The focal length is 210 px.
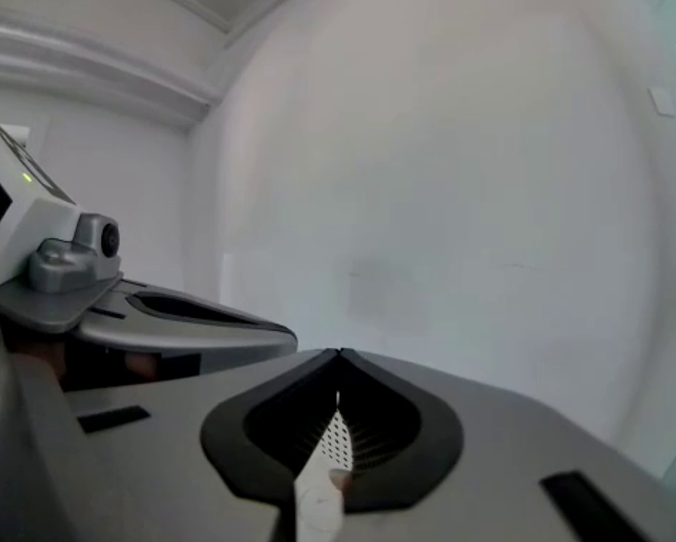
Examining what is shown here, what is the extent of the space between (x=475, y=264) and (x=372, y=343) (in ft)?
1.206

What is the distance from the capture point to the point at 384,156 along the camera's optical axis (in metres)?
0.557

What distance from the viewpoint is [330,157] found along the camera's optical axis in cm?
64.6

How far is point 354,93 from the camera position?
0.570 metres

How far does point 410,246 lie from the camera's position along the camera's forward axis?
556mm

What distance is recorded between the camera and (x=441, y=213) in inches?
19.84

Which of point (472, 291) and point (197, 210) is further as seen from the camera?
point (197, 210)

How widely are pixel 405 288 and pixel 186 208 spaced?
1.426 metres

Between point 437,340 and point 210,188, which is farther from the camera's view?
point 210,188

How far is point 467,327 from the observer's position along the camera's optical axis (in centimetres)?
50.1

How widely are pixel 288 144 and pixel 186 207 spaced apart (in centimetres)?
95.8

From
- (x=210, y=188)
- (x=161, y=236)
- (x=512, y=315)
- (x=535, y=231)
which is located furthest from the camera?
(x=161, y=236)

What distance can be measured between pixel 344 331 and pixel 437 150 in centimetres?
60.1

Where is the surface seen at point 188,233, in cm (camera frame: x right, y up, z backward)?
(-95.1, 22.1, -121.0)

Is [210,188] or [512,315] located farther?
[210,188]

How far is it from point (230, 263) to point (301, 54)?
3.027 ft

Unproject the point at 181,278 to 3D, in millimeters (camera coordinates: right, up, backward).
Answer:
(-1072, -75, -1315)

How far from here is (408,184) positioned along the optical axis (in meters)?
0.536

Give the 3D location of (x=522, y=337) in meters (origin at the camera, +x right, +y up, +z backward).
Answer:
(0.454, -0.177, -0.431)

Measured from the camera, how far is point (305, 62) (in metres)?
0.646

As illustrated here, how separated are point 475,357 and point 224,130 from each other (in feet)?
4.779

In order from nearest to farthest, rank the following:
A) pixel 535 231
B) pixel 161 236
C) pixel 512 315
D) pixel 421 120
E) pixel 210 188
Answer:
pixel 535 231 → pixel 512 315 → pixel 421 120 → pixel 210 188 → pixel 161 236

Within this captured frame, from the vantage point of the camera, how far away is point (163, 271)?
1.204 metres
